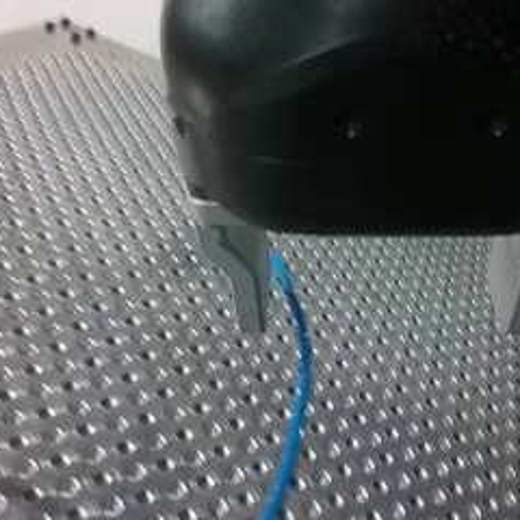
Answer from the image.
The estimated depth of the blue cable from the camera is 324 millimetres.
